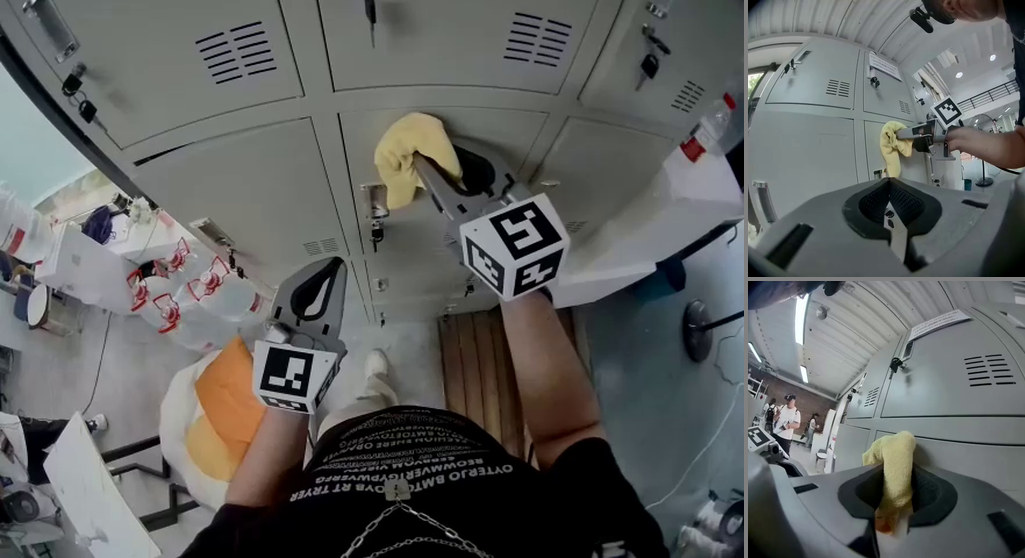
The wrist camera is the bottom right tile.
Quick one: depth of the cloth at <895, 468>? 0.3ft.
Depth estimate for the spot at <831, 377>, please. 9.4ft.
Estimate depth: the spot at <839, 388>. 12.5ft.
